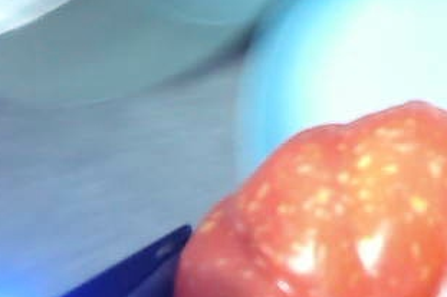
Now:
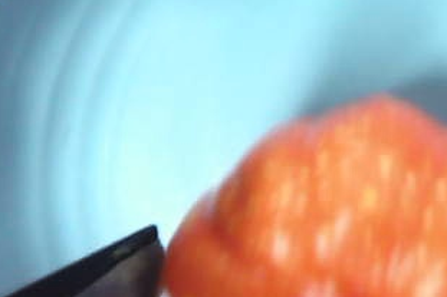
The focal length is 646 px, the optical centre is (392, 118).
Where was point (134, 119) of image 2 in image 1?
[337, 60]
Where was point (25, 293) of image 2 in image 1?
on the gripper
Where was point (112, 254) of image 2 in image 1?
on the gripper
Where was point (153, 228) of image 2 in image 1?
on the gripper
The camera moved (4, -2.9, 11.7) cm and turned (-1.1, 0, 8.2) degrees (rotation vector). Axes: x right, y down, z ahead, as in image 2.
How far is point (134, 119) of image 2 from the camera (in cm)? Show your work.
Same point in image 1: (337, 60)
Lens distortion: small
Without the rotation = (337, 60) rotated by (1.1, 0, -8.2) degrees = (328, 56)
Disparity in x = 328 − 134 = 194 px
Pixels from centre = 328 − 392 = -64 px
Depth = (focal length × move right − pixels from centre × move ahead) ÷ disparity = (646 × 4 − (-64) × 11.7) ÷ 194 = (2584 − (-748.8)) ÷ 194 = 3332.8 ÷ 194 = 17.2 cm
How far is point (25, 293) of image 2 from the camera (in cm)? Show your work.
Same point in image 1: it moves with the camera, so can't triangulate
Depth ≈ 9.7 cm
